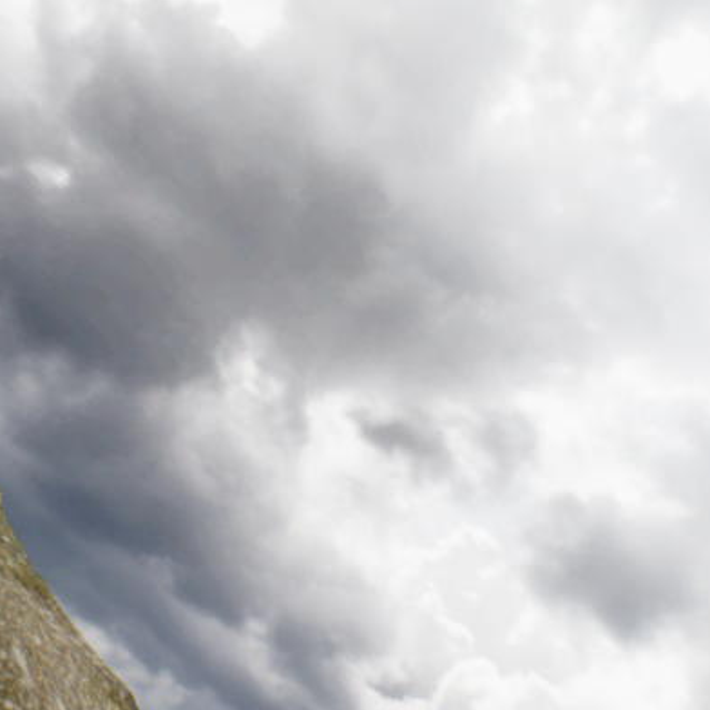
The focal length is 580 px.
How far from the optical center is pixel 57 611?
182 feet

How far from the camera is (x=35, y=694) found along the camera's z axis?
33.0 m

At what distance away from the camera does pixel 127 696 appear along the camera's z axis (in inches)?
1942

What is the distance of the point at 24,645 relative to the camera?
34.7 metres

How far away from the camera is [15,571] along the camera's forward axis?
54584 millimetres

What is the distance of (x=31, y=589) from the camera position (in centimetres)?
5503

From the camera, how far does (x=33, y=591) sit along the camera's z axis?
55.1 metres
